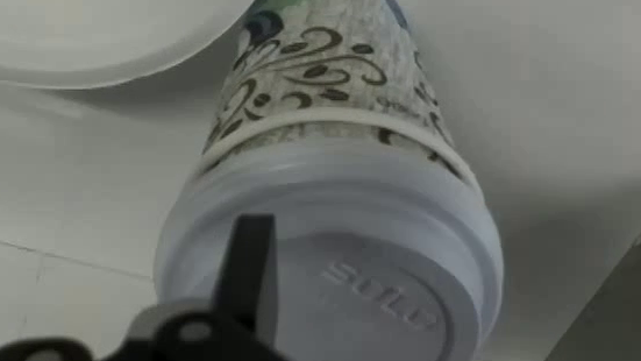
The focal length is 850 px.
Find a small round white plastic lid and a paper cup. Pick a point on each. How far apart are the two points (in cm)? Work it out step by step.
Small round white plastic lid: pixel (386, 233), depth ≈ 19.0 cm
Paper cup: pixel (329, 154), depth ≈ 19.5 cm
Gap in the image plane ≈ 2.2 cm
Depth gap = 19.5 − 19.0 = 0.5 cm
Total distance = √(gap in the image plane² + depth gap²) = √(2.2² + 0.5²) = 2.3 cm
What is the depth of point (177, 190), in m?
0.382
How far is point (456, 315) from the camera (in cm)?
20.5
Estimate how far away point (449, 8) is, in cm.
32.7
